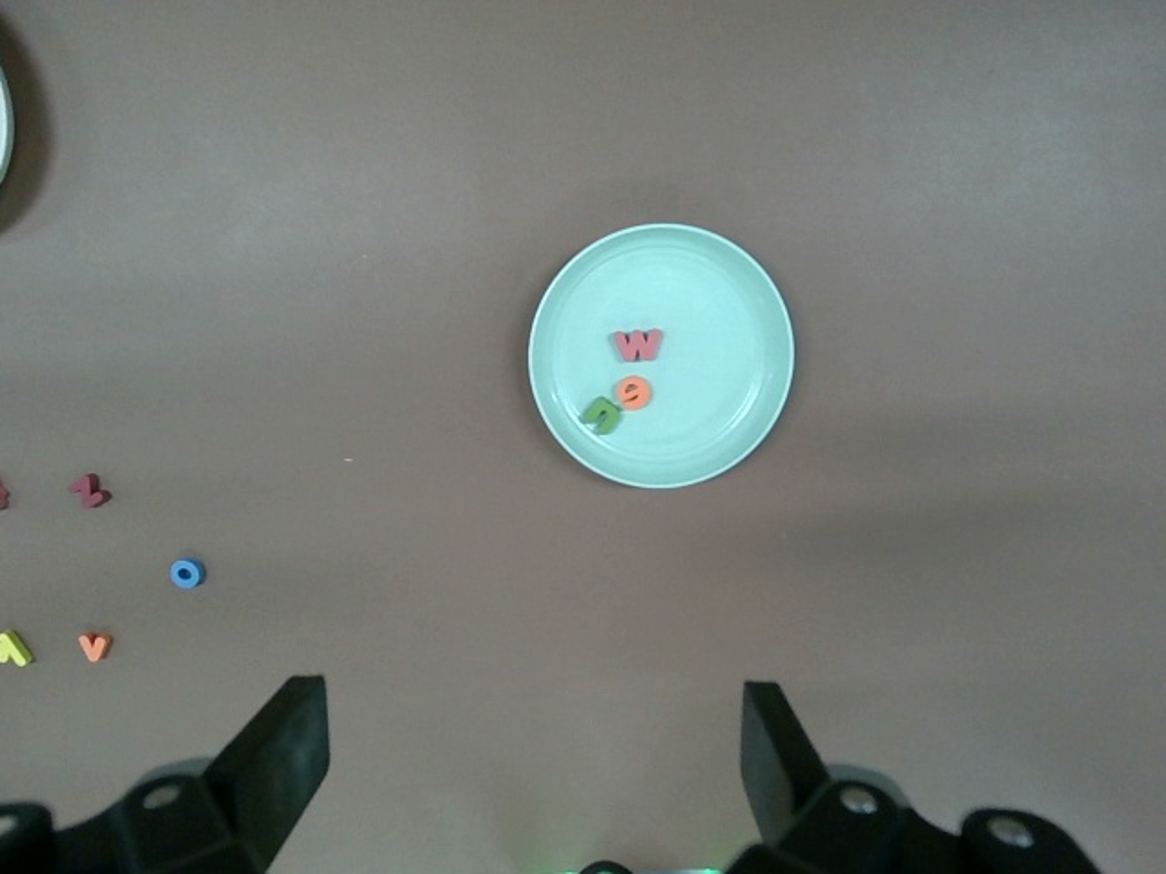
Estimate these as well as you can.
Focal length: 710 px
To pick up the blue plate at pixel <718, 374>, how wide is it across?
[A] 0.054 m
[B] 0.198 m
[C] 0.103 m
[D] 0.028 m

B

